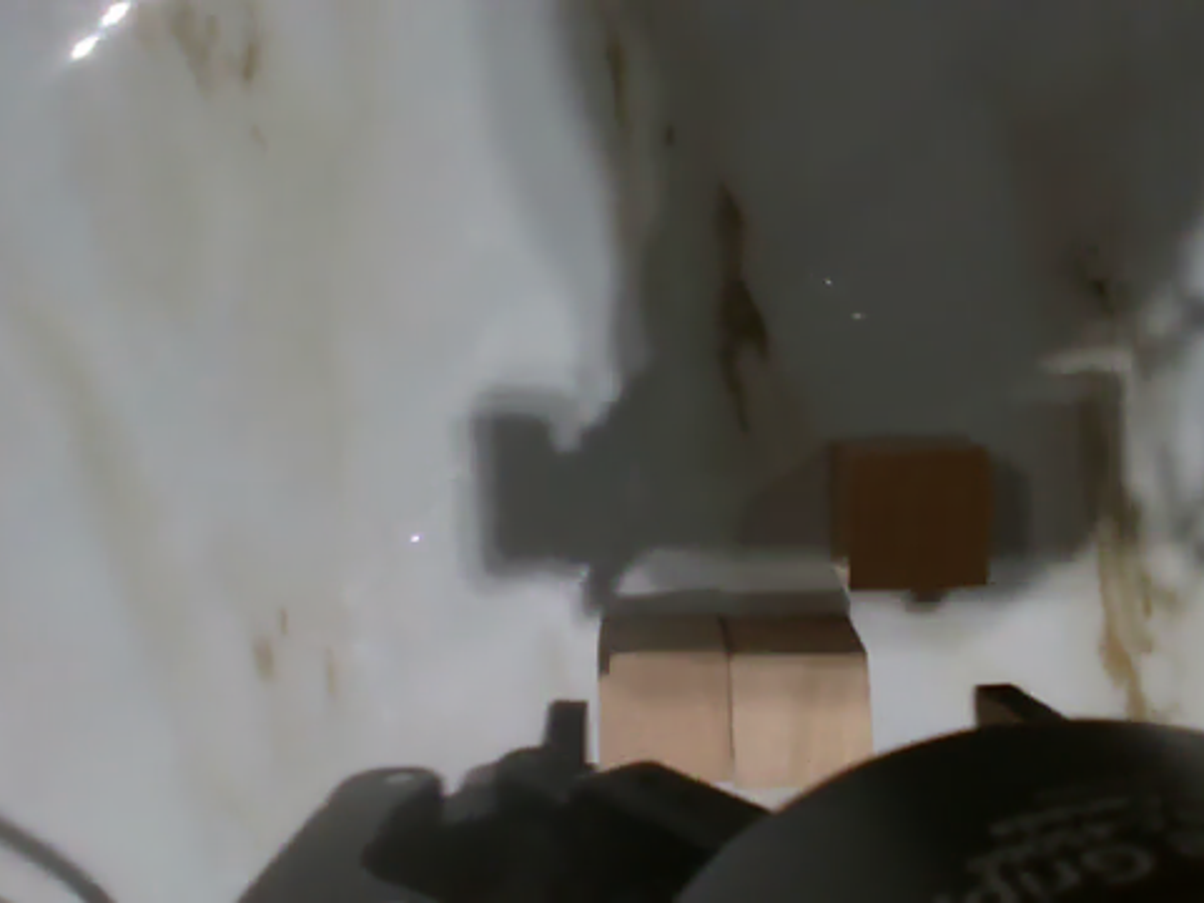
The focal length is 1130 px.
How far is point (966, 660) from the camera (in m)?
0.274
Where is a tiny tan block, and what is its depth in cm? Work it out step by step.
Location: (911, 487)
Endpoints: (834, 516), (992, 516)
Size in pixels = 992 − 834 = 158 px
Physical size ≈ 3.3 cm
Depth = focal length × physical size ÷ size in pixels = 1130 × 3.3 ÷ 158 = 23.6 cm
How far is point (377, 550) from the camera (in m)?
0.282
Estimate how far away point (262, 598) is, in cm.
28.5
